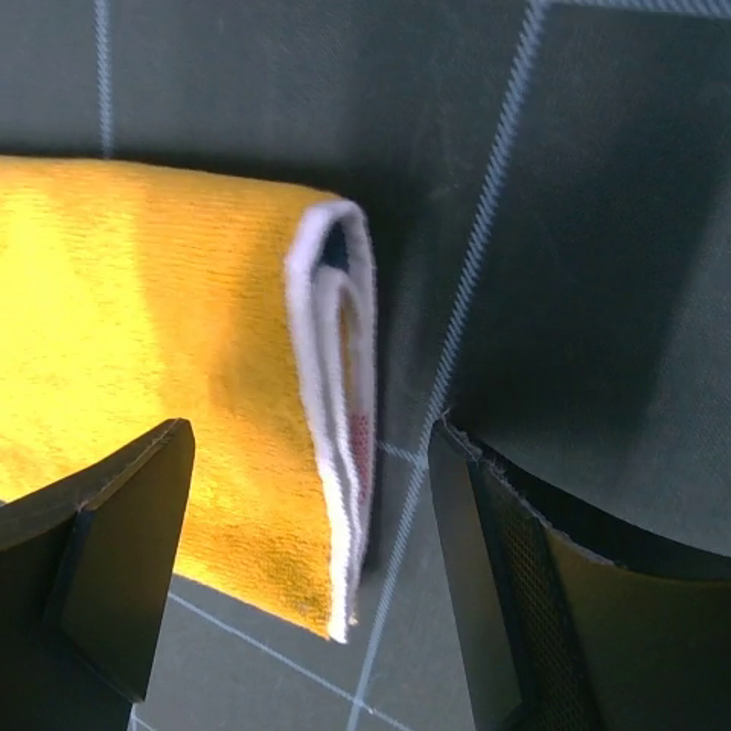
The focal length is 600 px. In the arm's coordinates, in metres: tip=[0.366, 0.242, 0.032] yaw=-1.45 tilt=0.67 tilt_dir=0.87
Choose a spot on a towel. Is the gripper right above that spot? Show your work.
Towel: pixel (31, 311)
Spot straight below the gripper: (307, 436)
Offset right in the image: about -0.093 m
Offset up in the image: about 0.019 m
Image right, in the arm's axes = (cos(yaw), sin(yaw)) = (cos(-1.45), sin(-1.45)) = (0.121, -0.993)
Image up, in the arm's axes = (-sin(yaw), cos(yaw)) = (0.993, 0.121)
Move = offset right * image right + offset up * image up = -0.093 * (0.121, -0.993) + 0.019 * (0.993, 0.121) = (0.008, 0.095) m
Target = tip + move = (0.366, 0.242) + (0.008, 0.095) = (0.374, 0.337) m
Distance to move = sqrt(0.008^2 + 0.095^2) = 0.095 m
Lined up (within 0.02 m)? 0.095 >= 0.02, so no
